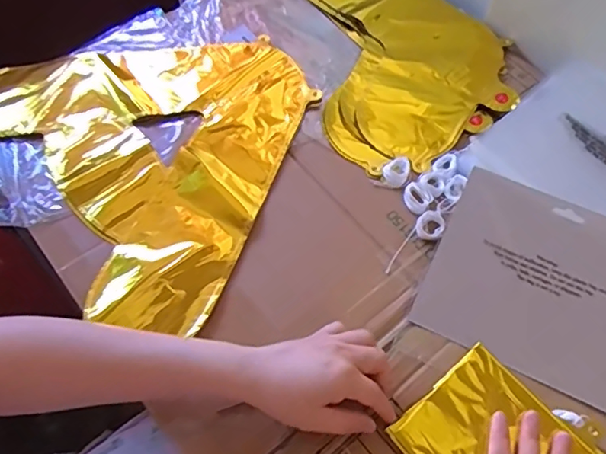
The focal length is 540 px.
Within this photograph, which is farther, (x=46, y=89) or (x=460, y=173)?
(x=46, y=89)

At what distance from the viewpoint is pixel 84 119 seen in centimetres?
58.5

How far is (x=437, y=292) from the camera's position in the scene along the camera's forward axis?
1.620 feet

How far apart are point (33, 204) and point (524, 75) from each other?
1.876 feet

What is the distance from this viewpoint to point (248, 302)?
0.485 metres

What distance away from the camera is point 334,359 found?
39.9 cm

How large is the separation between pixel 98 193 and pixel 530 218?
41.7cm

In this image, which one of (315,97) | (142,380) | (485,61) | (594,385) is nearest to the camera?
(142,380)

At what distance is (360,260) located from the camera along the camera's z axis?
0.514 meters

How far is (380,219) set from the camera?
53.8 centimetres

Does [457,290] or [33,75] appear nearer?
[457,290]

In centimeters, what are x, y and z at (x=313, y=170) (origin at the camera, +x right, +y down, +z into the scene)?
(1.1, -5.9, 56.6)

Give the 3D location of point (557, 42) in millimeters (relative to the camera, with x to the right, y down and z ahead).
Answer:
(306, -222, 645)

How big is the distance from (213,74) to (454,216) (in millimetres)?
315

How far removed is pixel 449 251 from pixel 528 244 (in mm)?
72

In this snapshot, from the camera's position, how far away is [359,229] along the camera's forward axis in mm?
531

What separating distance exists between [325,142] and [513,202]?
0.659 feet

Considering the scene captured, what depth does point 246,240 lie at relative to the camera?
0.514 metres

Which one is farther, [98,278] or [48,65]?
[48,65]

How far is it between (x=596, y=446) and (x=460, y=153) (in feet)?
0.964

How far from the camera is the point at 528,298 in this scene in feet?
1.586

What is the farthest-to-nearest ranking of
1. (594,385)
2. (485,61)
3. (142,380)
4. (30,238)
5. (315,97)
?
(485,61), (315,97), (30,238), (594,385), (142,380)

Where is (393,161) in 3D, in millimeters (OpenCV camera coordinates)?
(95, -69, 566)
